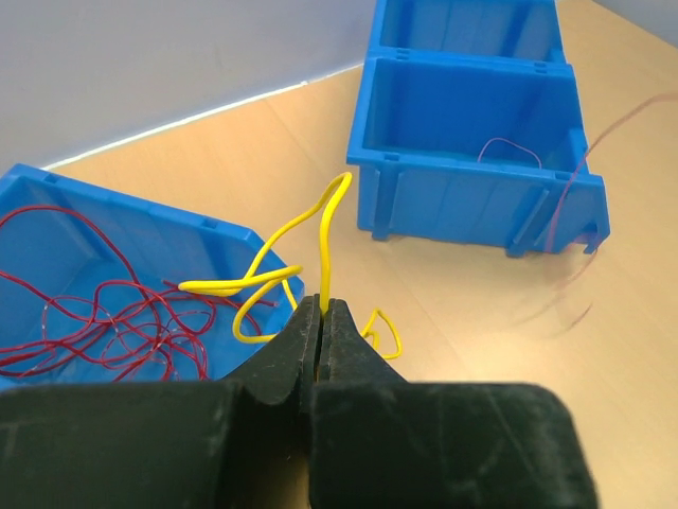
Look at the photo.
What's the range from the camera to the spot at (641, 36)? Report lengths in inches. Spell it out. twenty-five inches
Please determine how far apart the spot at (639, 172) and the spot at (188, 21) are. Report lengths in inches. Spell it out. twenty-one inches
Along the viewing direction, how far away is the spot at (551, 244)? Report lengths in inches. Spell it out. sixteen inches
